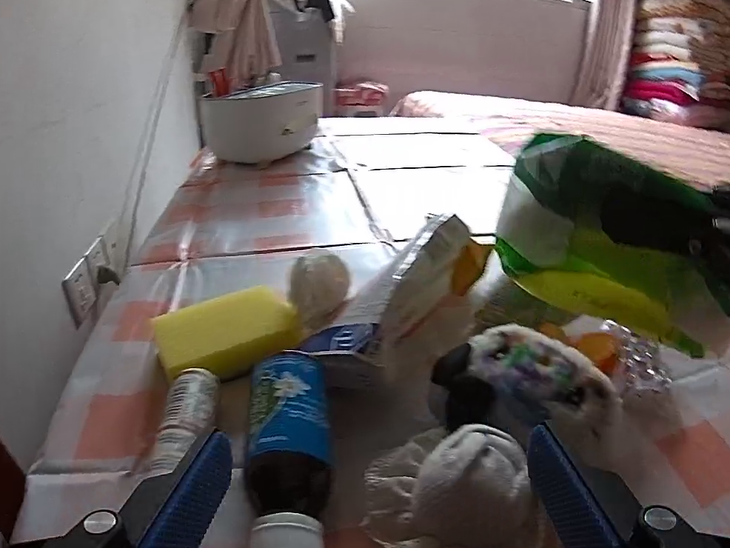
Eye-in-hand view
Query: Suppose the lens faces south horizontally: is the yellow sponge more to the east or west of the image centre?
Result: east
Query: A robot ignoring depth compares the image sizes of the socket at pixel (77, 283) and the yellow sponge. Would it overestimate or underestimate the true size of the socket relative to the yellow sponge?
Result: underestimate
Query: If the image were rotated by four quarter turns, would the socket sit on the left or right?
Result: left
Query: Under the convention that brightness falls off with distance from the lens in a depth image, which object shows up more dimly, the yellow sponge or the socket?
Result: the socket
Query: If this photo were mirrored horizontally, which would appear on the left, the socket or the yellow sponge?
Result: the yellow sponge
